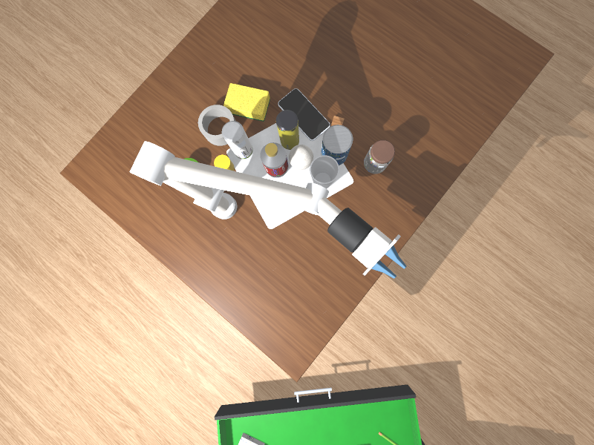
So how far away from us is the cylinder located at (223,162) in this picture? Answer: 0.822 meters
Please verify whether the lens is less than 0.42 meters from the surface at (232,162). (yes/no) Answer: No
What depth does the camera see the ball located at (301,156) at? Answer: 0.798 meters
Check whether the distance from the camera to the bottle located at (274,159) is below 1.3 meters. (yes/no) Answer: Yes
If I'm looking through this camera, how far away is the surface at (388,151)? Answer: 0.758 meters
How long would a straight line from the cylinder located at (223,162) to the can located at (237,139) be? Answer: 0.105 meters
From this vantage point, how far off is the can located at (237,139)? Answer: 0.740 meters
